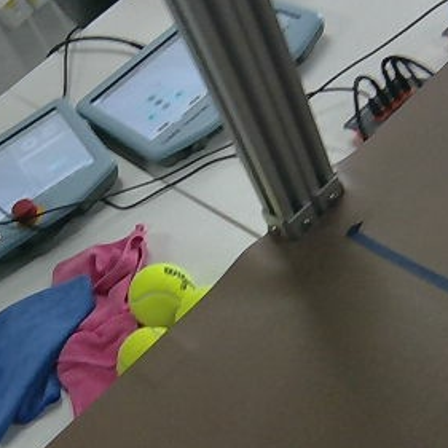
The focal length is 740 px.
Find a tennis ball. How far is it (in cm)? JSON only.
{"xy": [160, 284], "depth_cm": 71.1}
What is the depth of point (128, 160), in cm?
99.4
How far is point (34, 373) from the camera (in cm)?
75.4
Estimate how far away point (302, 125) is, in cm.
58.5
